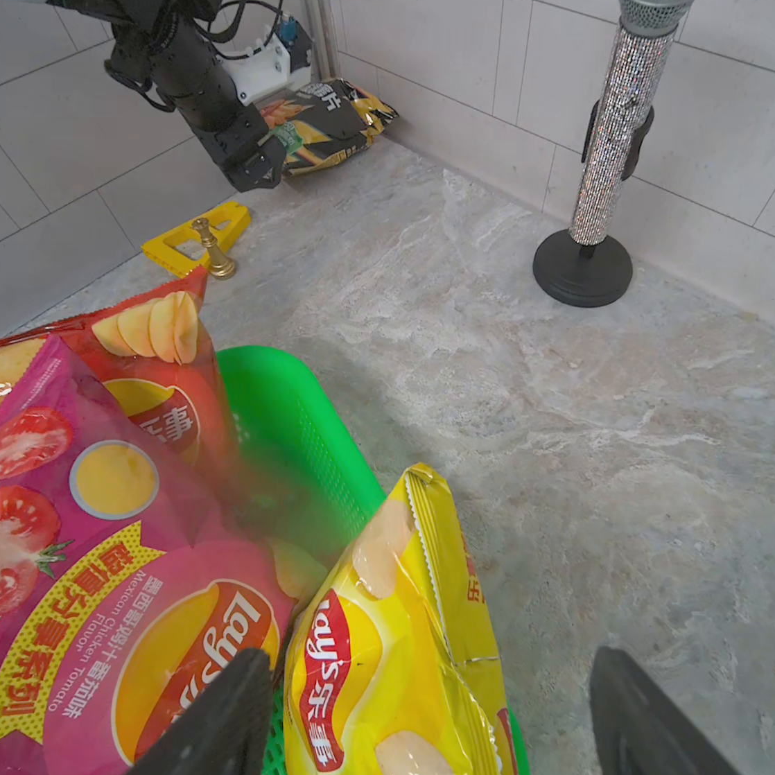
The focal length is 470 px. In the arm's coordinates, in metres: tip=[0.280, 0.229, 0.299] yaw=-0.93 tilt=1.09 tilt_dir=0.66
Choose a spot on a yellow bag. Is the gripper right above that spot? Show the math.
Yellow bag: at (396, 719)
Where the gripper would land: (441, 716)
Offset right in the picture ≈ -0.019 m
Offset up in the picture ≈ 0.000 m
Picture right, in the arm's axes = (cos(yaw), sin(yaw)) = (cos(-0.93), sin(-0.93)) = (0.598, -0.802)
Picture up, in the arm's axes = (-sin(yaw), cos(yaw)) = (0.802, 0.598)
Move = offset right · picture right + offset up · picture up = -0.019 · (0.598, -0.802) + 0.000 · (0.802, 0.598) = (-0.011, 0.015) m
Target = tip + move = (0.280, 0.229) + (-0.011, 0.015) = (0.269, 0.244) m
Length of the move = √((-0.011)² + 0.015²) = 0.019 m
Lined up (within 0.02 m)? 0.019 < 0.02, so yes
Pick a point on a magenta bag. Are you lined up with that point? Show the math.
Magenta bag: at (68, 590)
Where the gripper would land: (441, 716)
Offset right in the picture ≈ -0.181 m
Offset up in the picture ≈ 0.049 m
Picture right, in the arm's axes = (cos(yaw), sin(yaw)) = (cos(-0.93), sin(-0.93)) = (0.598, -0.802)
Picture up, in the arm's axes = (-sin(yaw), cos(yaw)) = (0.802, 0.598)
Move = offset right · picture right + offset up · picture up = -0.181 · (0.598, -0.802) + 0.049 · (0.802, 0.598) = (-0.069, 0.174) m
Target = tip + move = (0.280, 0.229) + (-0.069, 0.174) = (0.211, 0.403) m
Length of the move = √((-0.069)² + 0.174²) = 0.187 m
Lined up (within 0.02 m)? 0.187 ≥ 0.02, so no
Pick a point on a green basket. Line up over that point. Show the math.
Green basket: at (290, 428)
Where the gripper would land: (441, 716)
Offset right in the picture ≈ -0.129 m
Offset up in the picture ≈ 0.201 m
Picture right, in the arm's axes = (cos(yaw), sin(yaw)) = (cos(-0.93), sin(-0.93)) = (0.598, -0.802)
Picture up, in the arm's axes = (-sin(yaw), cos(yaw)) = (0.802, 0.598)
Move = offset right · picture right + offset up · picture up = -0.129 · (0.598, -0.802) + 0.201 · (0.802, 0.598) = (0.084, 0.224) m
Target = tip + move = (0.280, 0.229) + (0.084, 0.224) = (0.364, 0.453) m
Length of the move = √(0.084² + 0.224²) = 0.239 m
Lined up already (within 0.02 m)? 0.239 ≥ 0.02, so no
